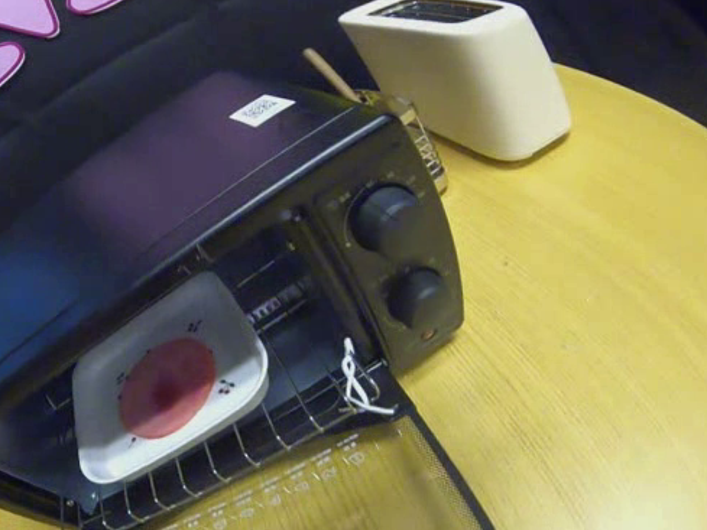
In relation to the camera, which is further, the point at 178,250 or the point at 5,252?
the point at 5,252

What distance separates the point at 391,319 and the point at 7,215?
1.915ft

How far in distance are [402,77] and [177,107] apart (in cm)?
26.8

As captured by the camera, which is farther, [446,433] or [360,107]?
[446,433]

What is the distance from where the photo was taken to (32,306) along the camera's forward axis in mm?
196

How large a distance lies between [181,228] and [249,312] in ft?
0.59

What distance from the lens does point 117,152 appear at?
0.31 meters

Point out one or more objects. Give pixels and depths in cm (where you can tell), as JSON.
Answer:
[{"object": "wire rack", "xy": [242, 433]}, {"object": "white pop-up toaster", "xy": [461, 70], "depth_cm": 38.4}, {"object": "black toaster oven", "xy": [140, 233], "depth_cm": 20.1}, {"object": "small glass jar", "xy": [411, 126]}, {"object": "white square plate", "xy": [172, 379], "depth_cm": 28.0}]

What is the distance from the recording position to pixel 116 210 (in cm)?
23.1

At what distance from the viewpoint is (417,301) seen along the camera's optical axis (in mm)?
244

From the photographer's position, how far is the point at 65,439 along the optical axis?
0.936 feet

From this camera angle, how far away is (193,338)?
0.30m

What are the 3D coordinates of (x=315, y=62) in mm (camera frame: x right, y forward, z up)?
(-14, 452, 237)

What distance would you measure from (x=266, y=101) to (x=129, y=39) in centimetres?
46.9

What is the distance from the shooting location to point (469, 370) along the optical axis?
0.31m

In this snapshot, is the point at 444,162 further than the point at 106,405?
Yes

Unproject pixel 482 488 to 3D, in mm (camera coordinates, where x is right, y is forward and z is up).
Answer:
(90, 247, -138)

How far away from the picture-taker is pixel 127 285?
175mm
